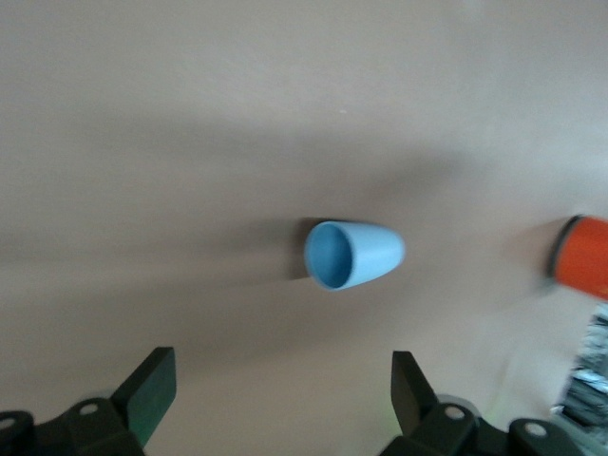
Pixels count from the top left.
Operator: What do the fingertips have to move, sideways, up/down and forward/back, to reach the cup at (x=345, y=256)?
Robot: 0.057 metres to the right, 0.007 metres up and 0.287 metres forward in the hand's frame.
